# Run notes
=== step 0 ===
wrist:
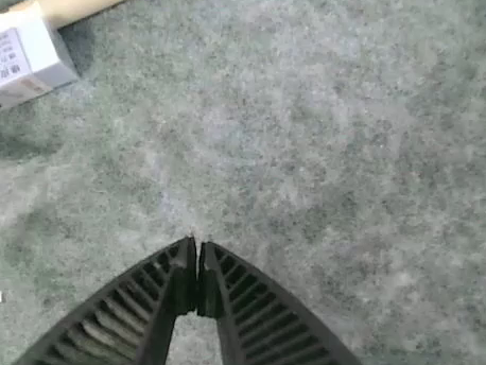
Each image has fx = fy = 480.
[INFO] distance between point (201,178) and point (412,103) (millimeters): 64
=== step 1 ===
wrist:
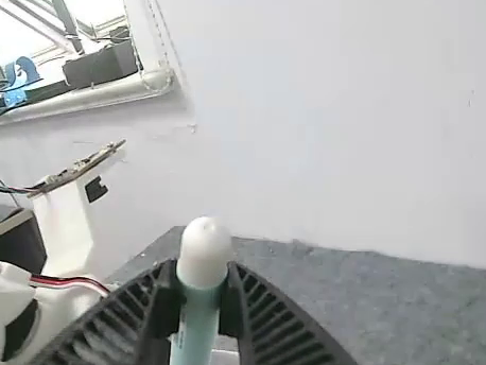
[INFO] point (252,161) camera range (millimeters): 616
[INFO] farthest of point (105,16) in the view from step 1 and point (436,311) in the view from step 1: point (105,16) in the view from step 1
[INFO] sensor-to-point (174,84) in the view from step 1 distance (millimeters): 645
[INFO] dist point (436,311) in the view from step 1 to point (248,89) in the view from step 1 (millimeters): 309
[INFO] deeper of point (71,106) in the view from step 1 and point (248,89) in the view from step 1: point (71,106) in the view from step 1
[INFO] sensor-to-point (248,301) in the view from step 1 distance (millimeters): 110
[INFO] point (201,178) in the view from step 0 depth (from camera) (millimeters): 140
